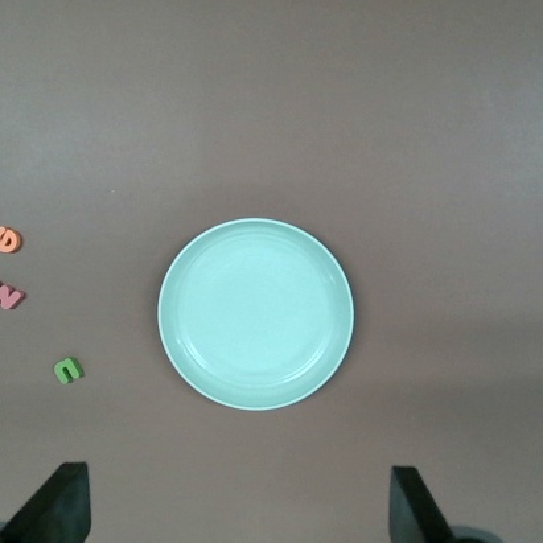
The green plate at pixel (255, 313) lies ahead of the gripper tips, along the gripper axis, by 37.6 centimetres.
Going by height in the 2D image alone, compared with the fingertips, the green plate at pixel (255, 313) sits higher.
